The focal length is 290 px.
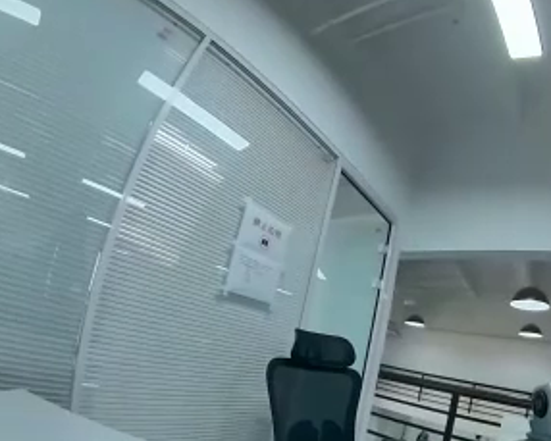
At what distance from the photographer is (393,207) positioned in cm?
250.4

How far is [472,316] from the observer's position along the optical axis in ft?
11.695

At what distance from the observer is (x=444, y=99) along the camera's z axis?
8.133 ft

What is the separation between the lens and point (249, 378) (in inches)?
51.58

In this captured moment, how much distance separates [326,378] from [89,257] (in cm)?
106.0

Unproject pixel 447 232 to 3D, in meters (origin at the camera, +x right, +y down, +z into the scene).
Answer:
(1.428, 0.023, 2.227)

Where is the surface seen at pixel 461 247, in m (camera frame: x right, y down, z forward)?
(1.489, 0.137, 2.092)

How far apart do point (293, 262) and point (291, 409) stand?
0.817m

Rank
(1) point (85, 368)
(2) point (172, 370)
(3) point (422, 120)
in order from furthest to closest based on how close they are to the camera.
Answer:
(3) point (422, 120), (2) point (172, 370), (1) point (85, 368)

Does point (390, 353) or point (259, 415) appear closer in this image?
point (259, 415)

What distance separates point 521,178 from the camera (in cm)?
199.9

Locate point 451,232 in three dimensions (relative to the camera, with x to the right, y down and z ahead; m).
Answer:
(1.454, 0.019, 2.208)

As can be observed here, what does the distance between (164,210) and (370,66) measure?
2174 millimetres

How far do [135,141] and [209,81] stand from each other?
18.63 inches

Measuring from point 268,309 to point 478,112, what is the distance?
8.523 ft

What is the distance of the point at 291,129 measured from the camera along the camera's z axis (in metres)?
1.747

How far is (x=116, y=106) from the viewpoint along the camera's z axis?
1.128 metres

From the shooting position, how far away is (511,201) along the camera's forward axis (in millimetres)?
1969

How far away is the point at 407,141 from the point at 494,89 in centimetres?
93.7

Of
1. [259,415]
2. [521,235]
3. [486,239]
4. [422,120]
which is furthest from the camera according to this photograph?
[422,120]

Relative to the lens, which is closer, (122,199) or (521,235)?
(122,199)

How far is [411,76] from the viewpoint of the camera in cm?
247.9

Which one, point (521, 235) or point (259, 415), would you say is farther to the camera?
point (521, 235)
